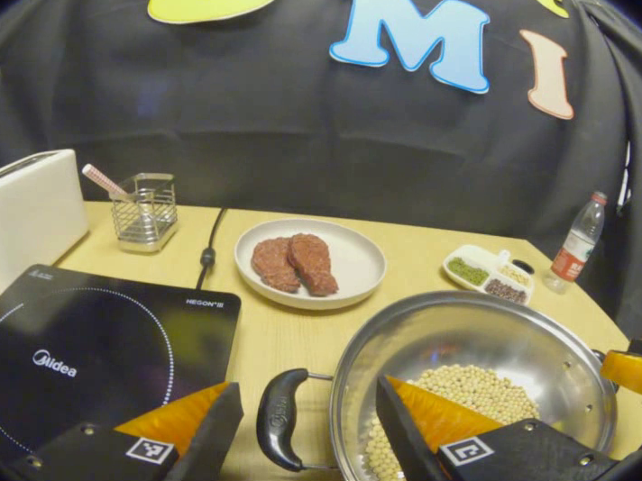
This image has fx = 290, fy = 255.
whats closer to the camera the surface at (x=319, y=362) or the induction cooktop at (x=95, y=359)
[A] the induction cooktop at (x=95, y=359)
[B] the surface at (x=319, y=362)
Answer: [A] the induction cooktop at (x=95, y=359)
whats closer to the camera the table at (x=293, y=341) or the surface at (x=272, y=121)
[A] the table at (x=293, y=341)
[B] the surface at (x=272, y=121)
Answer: [A] the table at (x=293, y=341)
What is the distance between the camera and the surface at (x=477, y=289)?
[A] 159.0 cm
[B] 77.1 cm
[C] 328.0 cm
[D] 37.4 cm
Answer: [D] 37.4 cm
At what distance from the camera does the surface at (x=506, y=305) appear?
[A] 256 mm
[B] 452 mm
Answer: [A] 256 mm
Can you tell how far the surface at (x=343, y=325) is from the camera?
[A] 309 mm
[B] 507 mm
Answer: [A] 309 mm
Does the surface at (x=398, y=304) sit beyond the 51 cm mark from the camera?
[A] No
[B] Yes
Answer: [A] No
